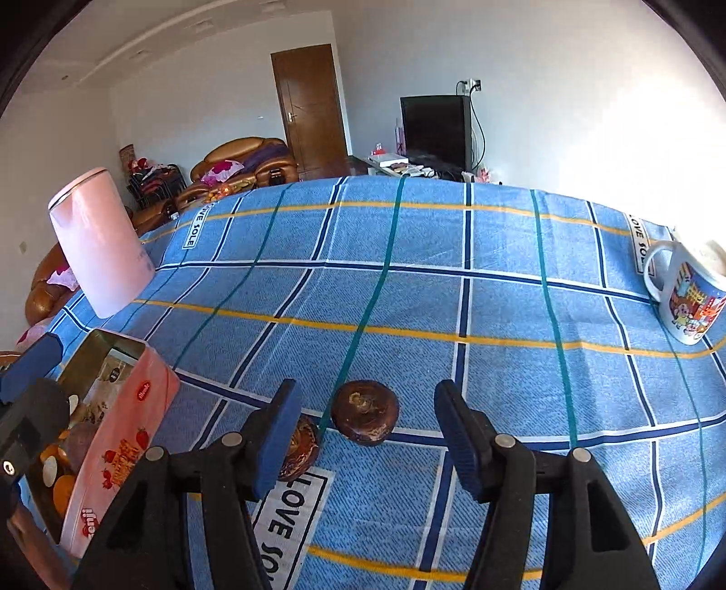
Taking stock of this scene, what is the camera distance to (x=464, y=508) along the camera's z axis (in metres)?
0.111

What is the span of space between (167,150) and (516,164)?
14.170 ft

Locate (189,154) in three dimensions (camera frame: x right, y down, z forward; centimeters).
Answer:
(-256.2, -229.6, 296.1)

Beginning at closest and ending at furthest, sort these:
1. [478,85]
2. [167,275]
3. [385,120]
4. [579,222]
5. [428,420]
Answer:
1. [428,420]
2. [579,222]
3. [167,275]
4. [478,85]
5. [385,120]

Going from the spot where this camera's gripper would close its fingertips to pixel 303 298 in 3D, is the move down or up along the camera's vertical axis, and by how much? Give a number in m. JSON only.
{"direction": "up", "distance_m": 0.049}

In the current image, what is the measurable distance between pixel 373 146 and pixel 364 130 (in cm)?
37.1

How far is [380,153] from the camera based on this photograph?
2074mm

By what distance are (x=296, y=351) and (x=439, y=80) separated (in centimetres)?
199.8

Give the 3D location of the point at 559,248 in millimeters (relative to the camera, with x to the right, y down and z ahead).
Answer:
(199, -66, 232)

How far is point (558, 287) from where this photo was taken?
219 mm

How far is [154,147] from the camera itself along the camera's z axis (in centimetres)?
263.4

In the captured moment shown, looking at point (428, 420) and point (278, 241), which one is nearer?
point (428, 420)

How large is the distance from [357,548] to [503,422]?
109mm

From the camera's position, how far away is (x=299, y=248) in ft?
0.989

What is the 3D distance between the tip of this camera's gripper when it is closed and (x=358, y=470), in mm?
52

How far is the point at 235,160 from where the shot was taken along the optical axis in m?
2.895

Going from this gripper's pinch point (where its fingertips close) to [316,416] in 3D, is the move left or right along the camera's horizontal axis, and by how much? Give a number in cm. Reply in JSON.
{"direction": "left", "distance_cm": 3.3}

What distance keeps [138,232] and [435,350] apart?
3.184m

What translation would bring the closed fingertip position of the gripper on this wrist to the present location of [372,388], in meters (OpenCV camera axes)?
(0.002, 0.006, 0.023)

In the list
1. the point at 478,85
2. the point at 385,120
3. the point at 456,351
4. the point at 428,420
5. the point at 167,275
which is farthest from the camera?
the point at 385,120

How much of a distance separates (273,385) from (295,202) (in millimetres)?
239

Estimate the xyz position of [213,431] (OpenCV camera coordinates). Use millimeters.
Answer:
(-105, 82, 159)

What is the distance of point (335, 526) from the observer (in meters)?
0.113

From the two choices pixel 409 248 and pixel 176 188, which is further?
pixel 176 188

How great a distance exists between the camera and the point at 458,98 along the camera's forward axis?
1.047m

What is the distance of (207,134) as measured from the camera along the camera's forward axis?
2.892 m

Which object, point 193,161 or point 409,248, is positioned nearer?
point 409,248
